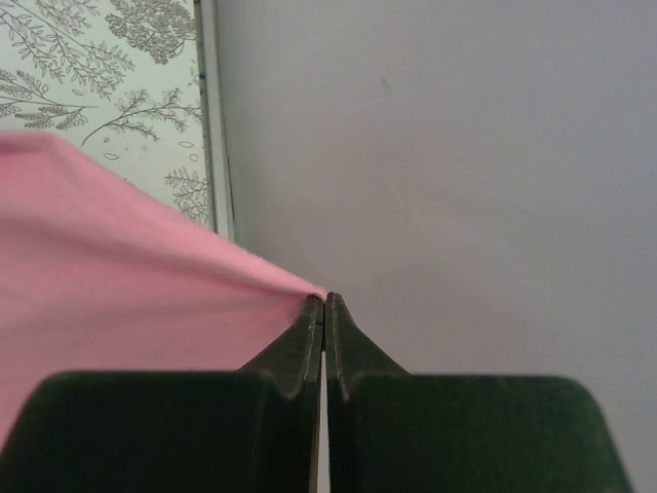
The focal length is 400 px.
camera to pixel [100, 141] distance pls I'd say 26.8 cm.
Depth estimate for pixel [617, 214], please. Around 15.5 cm.
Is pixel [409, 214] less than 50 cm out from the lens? Yep
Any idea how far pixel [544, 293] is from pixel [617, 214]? I get 4.2 cm.
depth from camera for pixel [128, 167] 27.8 cm, roughly.
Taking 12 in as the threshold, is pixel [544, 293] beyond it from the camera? Nope
